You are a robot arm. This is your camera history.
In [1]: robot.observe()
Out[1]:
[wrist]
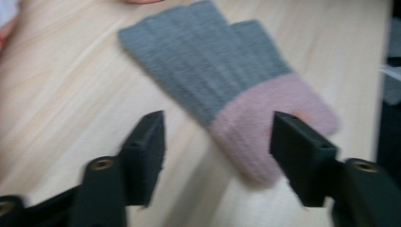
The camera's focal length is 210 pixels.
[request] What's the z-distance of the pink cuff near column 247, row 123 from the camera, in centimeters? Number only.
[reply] 13.2
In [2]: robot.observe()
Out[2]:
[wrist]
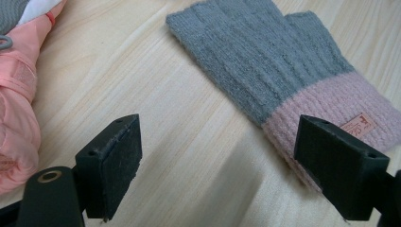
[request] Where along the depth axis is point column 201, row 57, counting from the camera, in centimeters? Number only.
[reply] 14.1
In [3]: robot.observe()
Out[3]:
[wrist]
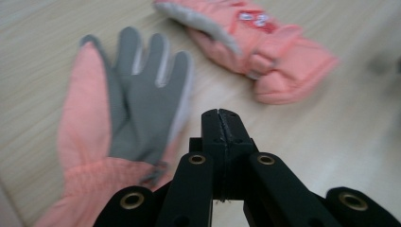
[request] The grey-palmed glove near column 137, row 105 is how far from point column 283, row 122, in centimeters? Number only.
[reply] 14.9
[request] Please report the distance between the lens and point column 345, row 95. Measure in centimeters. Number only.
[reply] 23.9
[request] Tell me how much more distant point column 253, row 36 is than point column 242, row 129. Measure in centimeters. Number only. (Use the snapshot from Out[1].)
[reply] 4.3
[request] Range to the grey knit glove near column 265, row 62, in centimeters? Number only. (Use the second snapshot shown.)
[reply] 13.3
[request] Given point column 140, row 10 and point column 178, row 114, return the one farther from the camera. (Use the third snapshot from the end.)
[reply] point column 140, row 10
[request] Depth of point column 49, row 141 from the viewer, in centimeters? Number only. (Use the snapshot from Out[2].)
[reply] 11.5
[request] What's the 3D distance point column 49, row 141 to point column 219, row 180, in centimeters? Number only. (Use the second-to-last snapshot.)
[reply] 10.0
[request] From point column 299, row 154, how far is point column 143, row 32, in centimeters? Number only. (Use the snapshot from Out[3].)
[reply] 22.8
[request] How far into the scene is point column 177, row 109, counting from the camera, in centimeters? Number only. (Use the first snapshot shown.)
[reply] 14.7
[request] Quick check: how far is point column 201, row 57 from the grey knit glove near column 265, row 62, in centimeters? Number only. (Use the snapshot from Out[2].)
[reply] 4.3
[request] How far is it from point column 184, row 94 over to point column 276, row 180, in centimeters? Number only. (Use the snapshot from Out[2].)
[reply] 7.8
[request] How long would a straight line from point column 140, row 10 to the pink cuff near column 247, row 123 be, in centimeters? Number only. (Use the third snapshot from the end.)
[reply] 13.8
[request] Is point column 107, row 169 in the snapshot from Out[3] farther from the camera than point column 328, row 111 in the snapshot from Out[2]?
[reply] Yep.
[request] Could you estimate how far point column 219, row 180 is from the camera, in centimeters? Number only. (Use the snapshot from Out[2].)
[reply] 11.7
